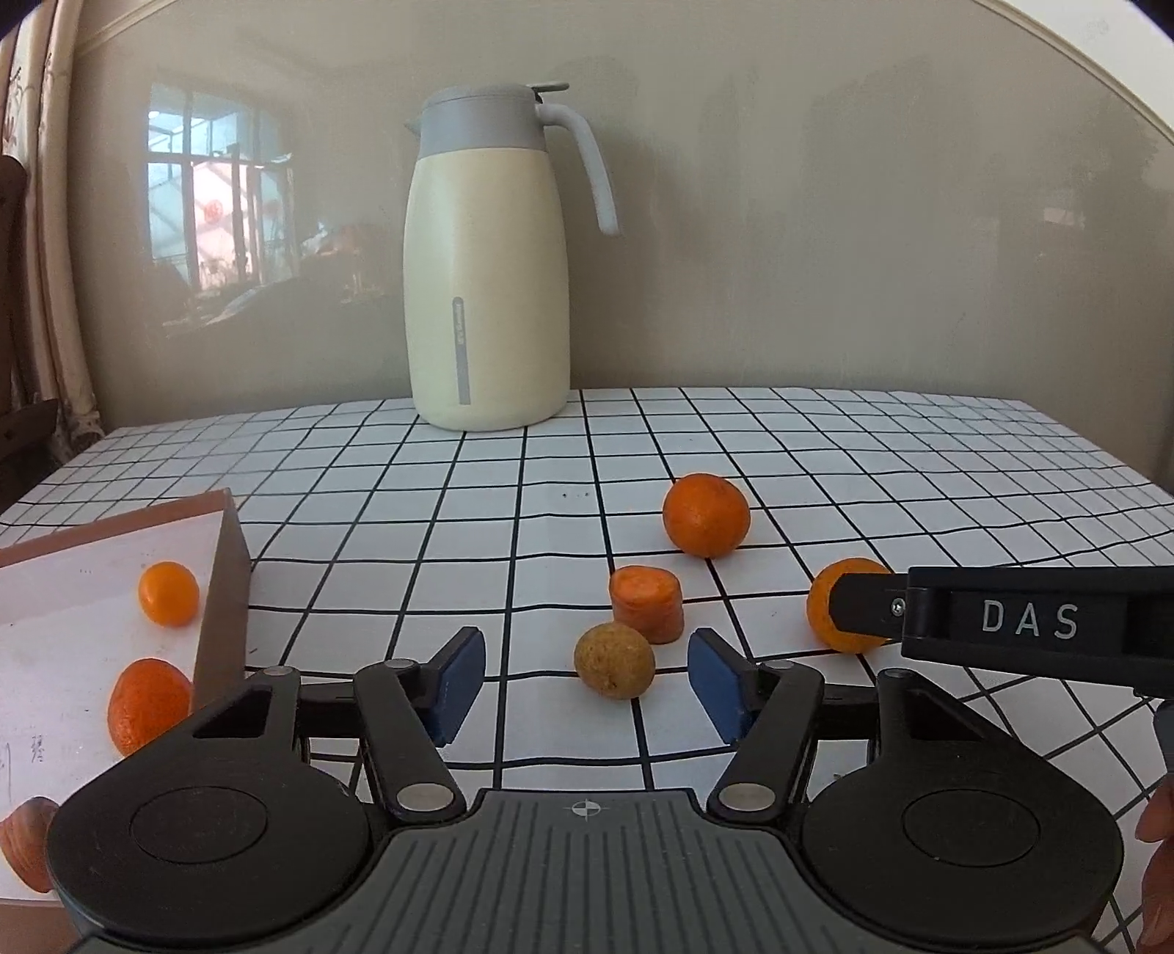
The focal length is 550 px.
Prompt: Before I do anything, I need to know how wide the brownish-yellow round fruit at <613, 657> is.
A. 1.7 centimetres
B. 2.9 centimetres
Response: B

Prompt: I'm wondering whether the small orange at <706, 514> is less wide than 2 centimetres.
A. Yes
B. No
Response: B

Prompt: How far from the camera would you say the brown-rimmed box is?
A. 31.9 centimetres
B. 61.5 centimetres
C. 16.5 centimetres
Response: C

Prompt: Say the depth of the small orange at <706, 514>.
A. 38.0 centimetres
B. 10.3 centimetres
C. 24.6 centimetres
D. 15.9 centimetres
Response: C

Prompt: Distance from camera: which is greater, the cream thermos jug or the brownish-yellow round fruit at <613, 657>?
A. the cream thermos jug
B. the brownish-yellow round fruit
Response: A

